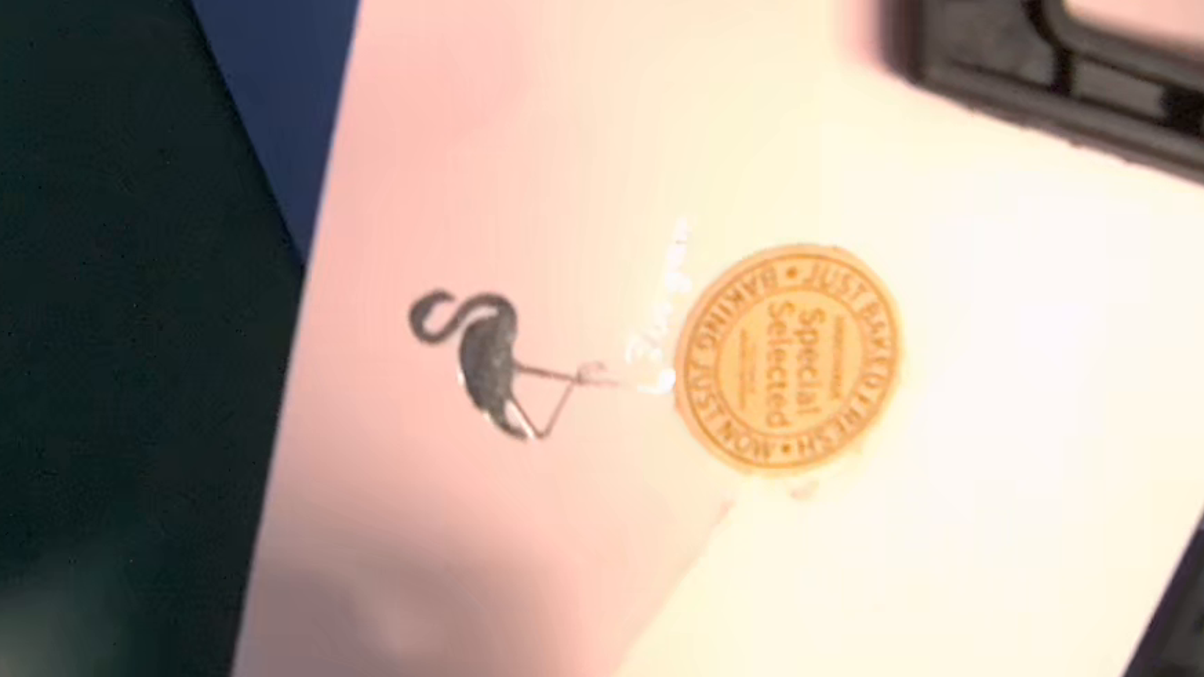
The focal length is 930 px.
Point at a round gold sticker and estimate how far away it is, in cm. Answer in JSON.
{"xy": [792, 323], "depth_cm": 10.3}
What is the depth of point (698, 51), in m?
0.092
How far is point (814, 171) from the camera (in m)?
0.098
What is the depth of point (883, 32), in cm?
9.4
